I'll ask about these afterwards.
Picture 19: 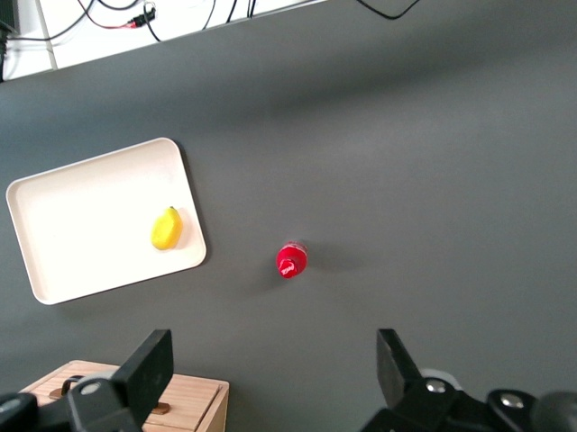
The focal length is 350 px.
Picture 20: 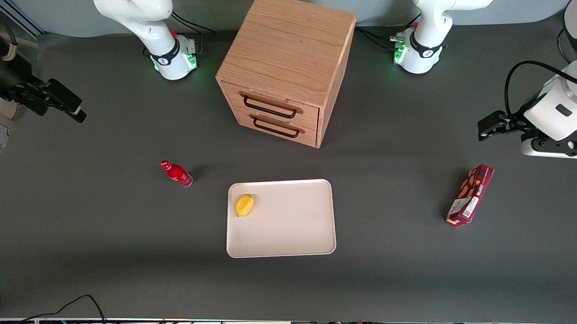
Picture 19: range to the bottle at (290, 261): 53.1 cm
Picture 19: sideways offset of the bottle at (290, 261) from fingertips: right 0.5 cm
